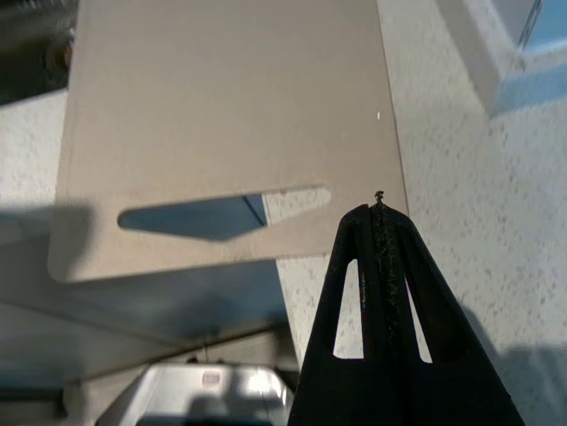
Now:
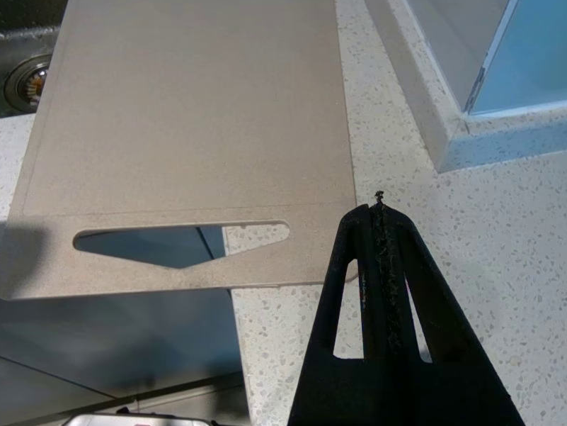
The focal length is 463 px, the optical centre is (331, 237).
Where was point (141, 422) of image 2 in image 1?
[210, 370]
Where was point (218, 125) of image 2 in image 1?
[248, 84]
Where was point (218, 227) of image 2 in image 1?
[258, 195]
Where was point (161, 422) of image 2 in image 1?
[228, 370]
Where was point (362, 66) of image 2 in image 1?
[400, 1]
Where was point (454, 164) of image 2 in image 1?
[508, 106]
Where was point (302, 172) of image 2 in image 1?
[340, 129]
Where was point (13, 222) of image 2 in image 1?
[59, 204]
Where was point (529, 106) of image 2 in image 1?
out of view
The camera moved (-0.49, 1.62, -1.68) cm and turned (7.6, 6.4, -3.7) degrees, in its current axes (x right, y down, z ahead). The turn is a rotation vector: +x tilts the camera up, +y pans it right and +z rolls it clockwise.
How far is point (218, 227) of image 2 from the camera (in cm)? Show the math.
Same point in image 1: (258, 195)
Lens distortion: small
Without the rotation = (258, 195) rotated by (-7.6, -6.4, 3.7) degrees = (205, 250)
Parallax in y = 250 − 227 = 23 px
Pixels from centre = 250 − 237 = 13 px
Depth = (focal length × move down − pixels from centre × move ahead) / parallax = (463 × 1.62 − 13 × (-1.68)) / 23 = (750.06 − (-21.84)) / 23 = 771.9 / 23 = 33.6 cm
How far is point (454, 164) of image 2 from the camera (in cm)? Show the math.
Same point in image 1: (508, 106)
Lens distortion: small
Without the rotation = (508, 106) rotated by (-7.6, -6.4, 3.7) degrees = (453, 183)
Parallax in y = 183 − 164 = 19 px
Pixels from centre = 183 − 237 = -54 px
Depth = (focal length × move down − pixels from centre × move ahead) / parallax = (463 × 1.62 − (-54) × (-1.68)) / 19 = (750.06 − 90.72) / 19 = 659.34 / 19 = 34.7 cm
